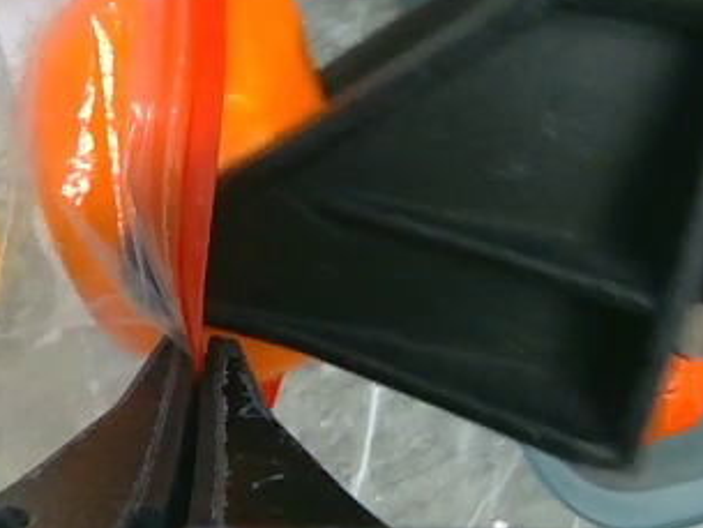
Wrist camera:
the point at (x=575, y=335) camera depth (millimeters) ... 130
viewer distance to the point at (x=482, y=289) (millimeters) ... 132
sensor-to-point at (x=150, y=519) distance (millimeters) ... 74
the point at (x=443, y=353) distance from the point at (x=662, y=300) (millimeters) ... 32
